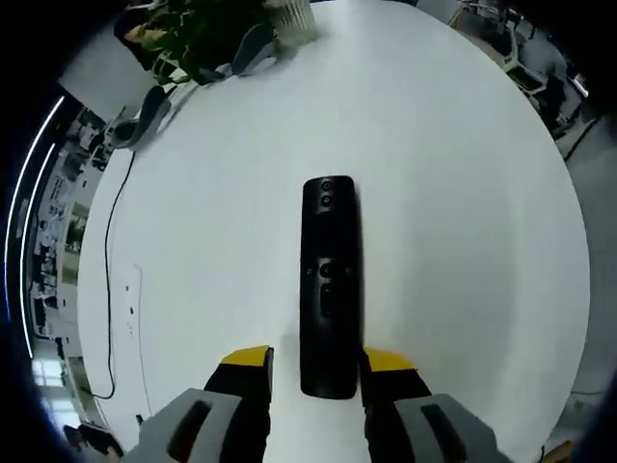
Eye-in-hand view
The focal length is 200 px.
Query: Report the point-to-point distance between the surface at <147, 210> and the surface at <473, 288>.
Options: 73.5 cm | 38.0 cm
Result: 38.0 cm
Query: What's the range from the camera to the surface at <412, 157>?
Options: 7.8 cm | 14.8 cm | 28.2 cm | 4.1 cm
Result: 14.8 cm
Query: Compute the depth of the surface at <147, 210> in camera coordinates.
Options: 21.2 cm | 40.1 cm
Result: 21.2 cm
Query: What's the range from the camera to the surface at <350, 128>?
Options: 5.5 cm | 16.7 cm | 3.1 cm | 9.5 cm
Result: 16.7 cm
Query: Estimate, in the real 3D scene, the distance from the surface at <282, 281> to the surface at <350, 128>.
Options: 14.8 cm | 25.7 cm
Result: 14.8 cm
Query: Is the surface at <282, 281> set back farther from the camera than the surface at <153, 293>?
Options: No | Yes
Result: No
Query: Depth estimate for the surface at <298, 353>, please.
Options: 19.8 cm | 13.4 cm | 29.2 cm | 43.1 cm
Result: 13.4 cm
